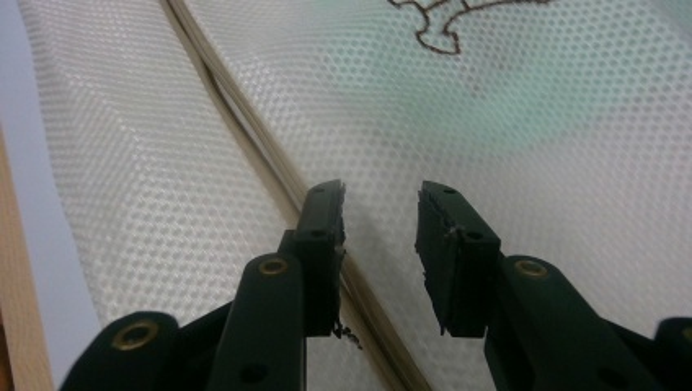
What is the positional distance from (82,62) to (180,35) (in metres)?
0.05

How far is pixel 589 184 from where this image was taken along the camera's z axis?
14.7cm

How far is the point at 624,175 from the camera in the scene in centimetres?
14.4

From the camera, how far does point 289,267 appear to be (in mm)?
70

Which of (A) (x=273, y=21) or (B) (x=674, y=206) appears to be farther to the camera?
(A) (x=273, y=21)

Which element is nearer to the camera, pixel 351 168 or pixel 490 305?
pixel 490 305

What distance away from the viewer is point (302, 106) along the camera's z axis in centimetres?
14.8

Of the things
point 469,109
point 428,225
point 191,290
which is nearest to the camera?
point 428,225

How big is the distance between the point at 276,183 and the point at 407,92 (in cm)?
6.8

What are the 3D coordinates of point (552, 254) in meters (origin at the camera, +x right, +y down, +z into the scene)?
(0.078, 0.023, 0.134)

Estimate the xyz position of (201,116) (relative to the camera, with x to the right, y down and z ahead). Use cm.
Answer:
(-6.4, -3.5, 15.7)

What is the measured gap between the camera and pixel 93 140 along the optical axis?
15.2 cm

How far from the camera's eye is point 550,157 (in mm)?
152

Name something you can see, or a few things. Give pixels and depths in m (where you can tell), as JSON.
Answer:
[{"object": "mesh", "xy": [523, 139]}, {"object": "zipper strip", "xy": [245, 113], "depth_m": 0.152}]

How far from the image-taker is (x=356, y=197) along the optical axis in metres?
0.13

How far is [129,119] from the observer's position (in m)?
0.15

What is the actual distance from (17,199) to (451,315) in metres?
0.20

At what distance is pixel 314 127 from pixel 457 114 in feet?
0.21
